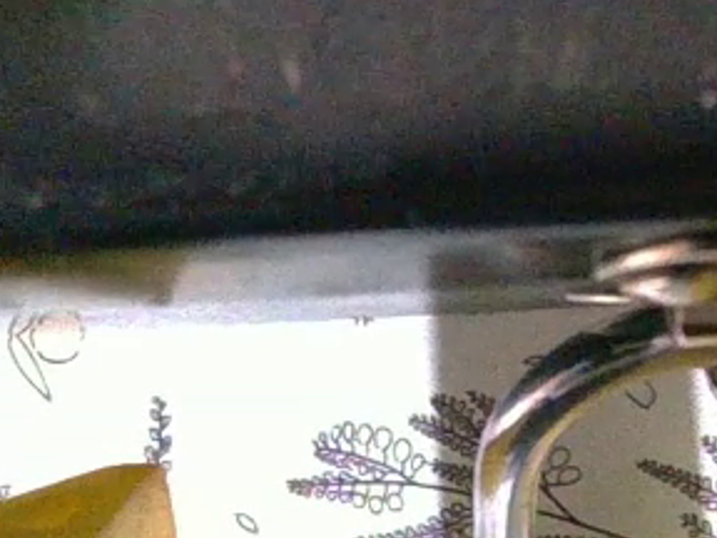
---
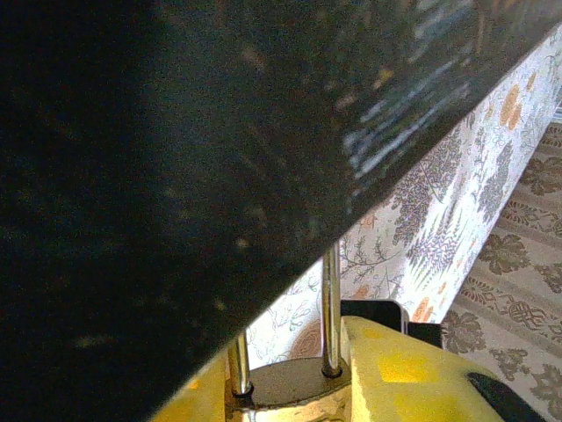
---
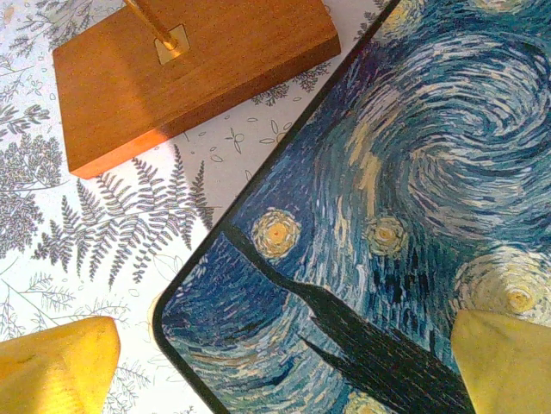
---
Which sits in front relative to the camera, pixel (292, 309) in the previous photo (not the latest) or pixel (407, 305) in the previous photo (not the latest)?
pixel (292, 309) in the previous photo (not the latest)

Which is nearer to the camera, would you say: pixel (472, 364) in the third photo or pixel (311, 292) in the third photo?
pixel (472, 364) in the third photo

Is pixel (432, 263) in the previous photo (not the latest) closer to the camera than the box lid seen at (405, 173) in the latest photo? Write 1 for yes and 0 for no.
0

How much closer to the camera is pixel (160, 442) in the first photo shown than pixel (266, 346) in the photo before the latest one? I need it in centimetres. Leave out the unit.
7.1

